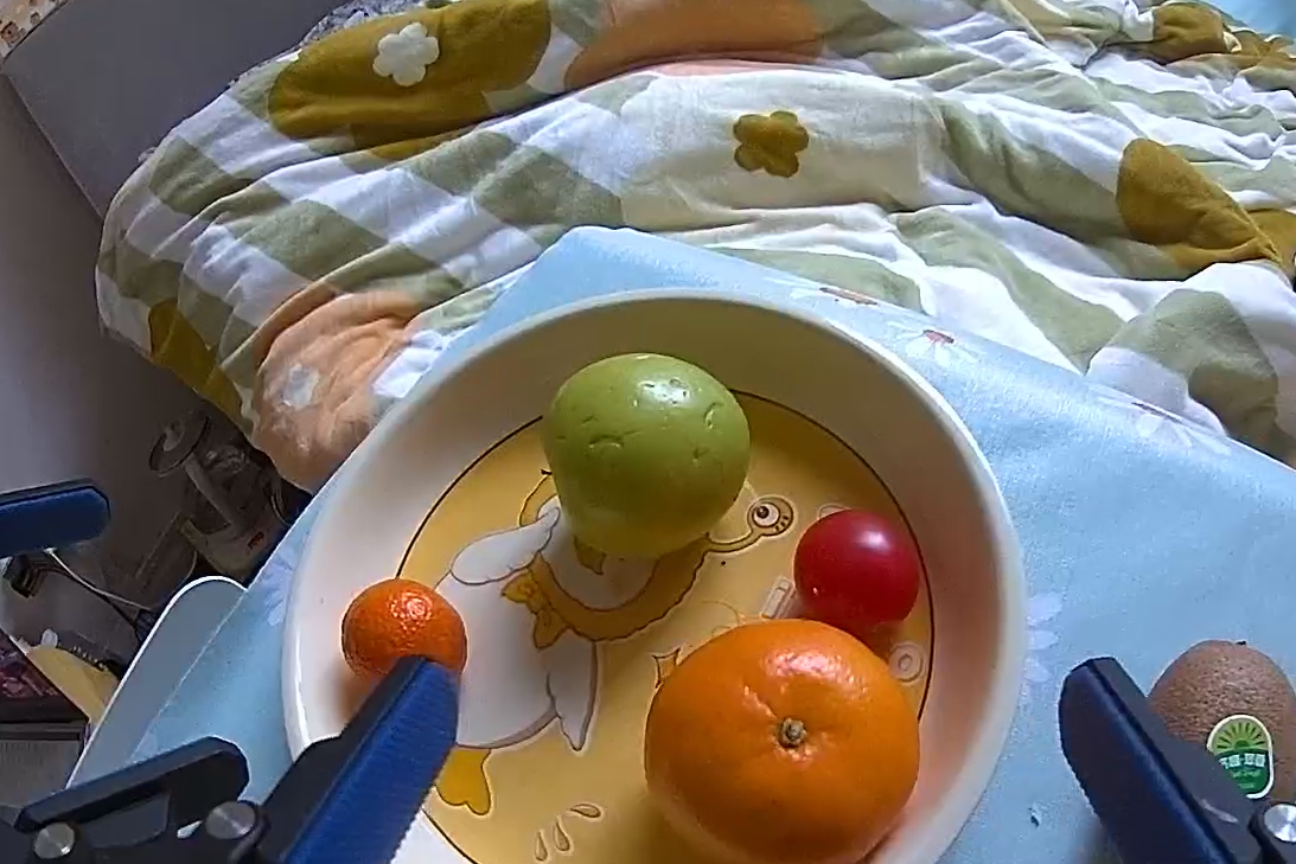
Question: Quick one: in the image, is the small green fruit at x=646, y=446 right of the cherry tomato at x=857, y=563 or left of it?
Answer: Left

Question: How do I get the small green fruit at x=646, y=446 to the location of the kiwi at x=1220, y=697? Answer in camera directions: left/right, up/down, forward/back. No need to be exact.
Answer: 0.14 m to the right, 0.06 m down, 0.03 m back

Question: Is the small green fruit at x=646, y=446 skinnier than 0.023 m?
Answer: No

